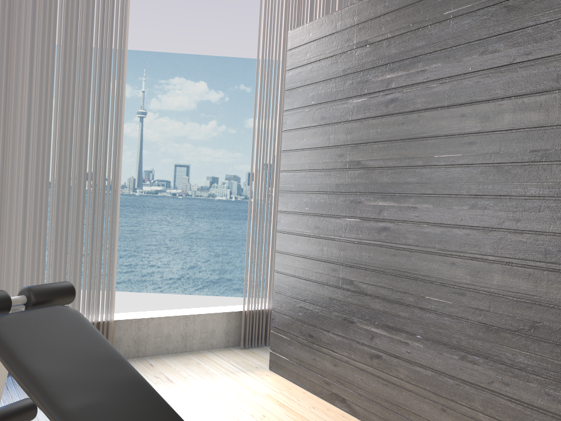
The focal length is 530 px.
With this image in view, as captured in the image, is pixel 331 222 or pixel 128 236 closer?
pixel 331 222

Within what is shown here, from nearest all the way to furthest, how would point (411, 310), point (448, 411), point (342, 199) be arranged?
point (448, 411)
point (411, 310)
point (342, 199)

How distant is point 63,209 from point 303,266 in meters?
1.44

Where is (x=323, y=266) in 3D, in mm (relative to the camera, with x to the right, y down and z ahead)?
(239, 312, 2931)

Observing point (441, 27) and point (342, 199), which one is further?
point (342, 199)

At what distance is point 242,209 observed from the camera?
32.4 meters

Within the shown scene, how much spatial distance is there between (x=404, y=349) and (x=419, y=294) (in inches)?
10.7

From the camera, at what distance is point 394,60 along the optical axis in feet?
8.35

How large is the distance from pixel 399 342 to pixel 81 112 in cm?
220

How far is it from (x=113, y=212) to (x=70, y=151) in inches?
17.5

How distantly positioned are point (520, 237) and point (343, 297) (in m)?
1.05

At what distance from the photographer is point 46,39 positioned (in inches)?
117

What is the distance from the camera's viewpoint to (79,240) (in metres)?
3.11

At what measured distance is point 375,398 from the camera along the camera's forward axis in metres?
2.56

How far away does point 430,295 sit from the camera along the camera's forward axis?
231 cm

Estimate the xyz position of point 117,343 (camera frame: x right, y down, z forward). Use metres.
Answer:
(-1.04, 0.85, 3.35)

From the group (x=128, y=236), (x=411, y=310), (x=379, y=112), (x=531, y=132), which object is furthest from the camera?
(x=128, y=236)

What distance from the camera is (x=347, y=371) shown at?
2.73 m

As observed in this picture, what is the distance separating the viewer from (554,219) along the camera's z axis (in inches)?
73.5

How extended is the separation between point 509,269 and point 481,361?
15.3 inches

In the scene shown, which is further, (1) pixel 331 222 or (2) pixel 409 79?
(1) pixel 331 222

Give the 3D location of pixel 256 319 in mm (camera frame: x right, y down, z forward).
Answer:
(-176, 790, 3829)

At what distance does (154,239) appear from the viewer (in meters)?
32.1
